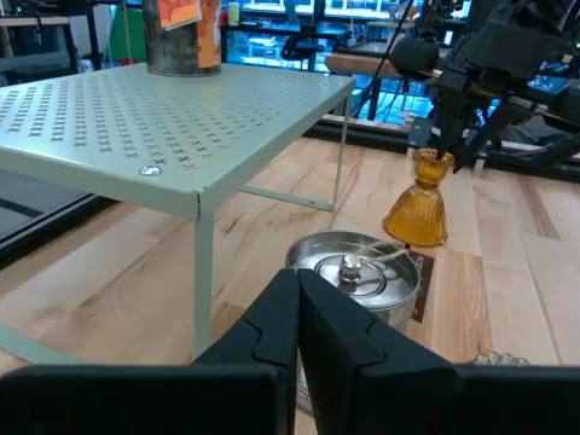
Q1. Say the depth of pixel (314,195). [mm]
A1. The depth is 514 millimetres.

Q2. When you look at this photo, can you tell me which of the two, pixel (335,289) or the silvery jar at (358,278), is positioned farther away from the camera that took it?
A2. It's the silvery jar at (358,278).

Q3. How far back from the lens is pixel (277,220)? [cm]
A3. Approximately 44.6 centimetres.

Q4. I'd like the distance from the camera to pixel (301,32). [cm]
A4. I'd say 340.3 centimetres.

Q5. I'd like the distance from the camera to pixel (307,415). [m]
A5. Close to 0.236 metres.

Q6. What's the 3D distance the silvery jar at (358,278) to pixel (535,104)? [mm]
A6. approx 265 millimetres

